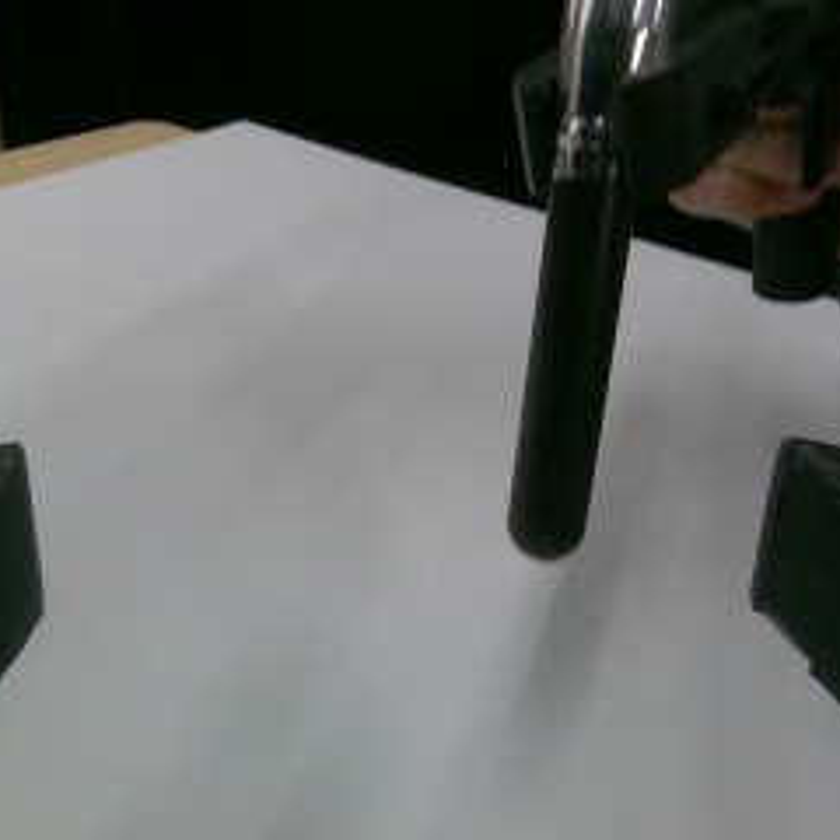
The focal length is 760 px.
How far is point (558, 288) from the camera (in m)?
0.149
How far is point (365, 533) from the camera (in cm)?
25.6
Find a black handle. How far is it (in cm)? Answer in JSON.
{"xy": [589, 229], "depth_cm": 14.4}
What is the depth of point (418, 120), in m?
1.089
